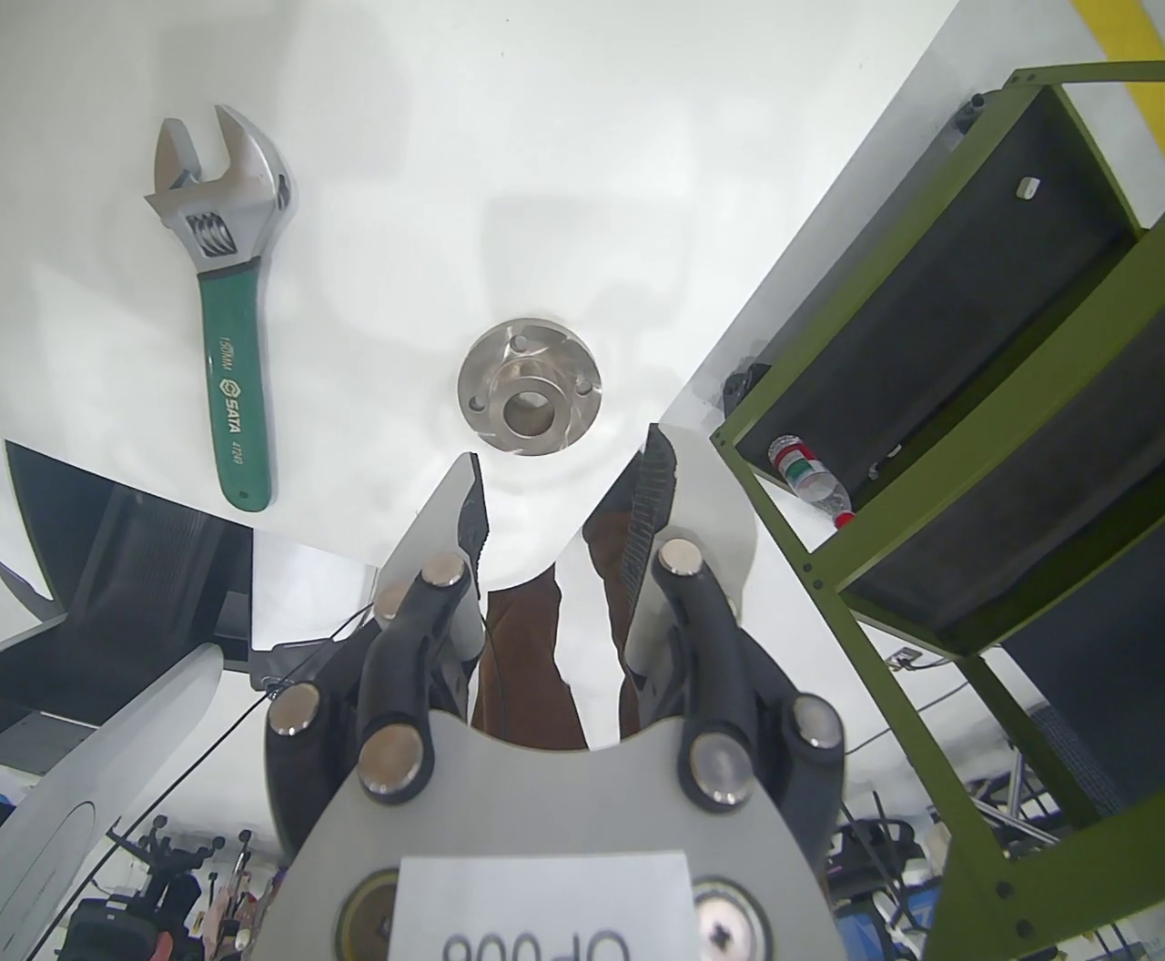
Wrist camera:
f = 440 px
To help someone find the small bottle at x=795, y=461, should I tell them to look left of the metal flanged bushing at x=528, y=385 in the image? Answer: no
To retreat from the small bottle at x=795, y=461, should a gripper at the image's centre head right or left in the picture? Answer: left
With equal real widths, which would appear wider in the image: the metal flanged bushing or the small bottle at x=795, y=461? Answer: the metal flanged bushing
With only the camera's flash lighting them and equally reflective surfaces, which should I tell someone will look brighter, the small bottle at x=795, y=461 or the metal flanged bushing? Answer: the metal flanged bushing
